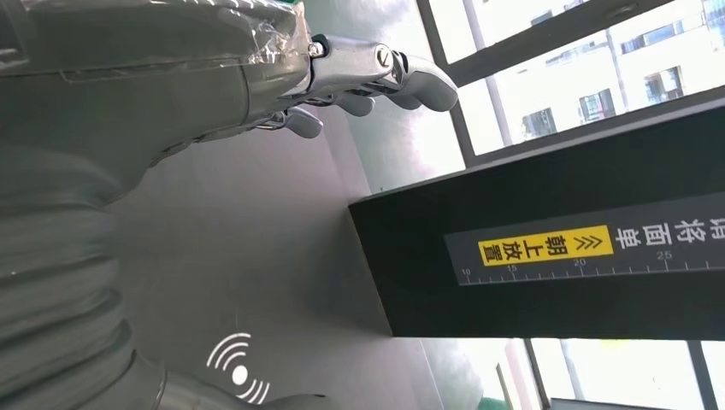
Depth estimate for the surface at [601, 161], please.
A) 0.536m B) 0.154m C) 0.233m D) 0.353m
C
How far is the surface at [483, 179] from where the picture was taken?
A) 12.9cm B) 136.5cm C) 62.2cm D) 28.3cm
D
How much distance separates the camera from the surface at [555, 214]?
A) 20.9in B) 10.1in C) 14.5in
B
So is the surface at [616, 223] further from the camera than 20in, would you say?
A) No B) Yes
A
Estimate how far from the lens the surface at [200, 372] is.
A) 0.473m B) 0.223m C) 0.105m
B
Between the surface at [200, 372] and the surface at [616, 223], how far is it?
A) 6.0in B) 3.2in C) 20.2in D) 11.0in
D
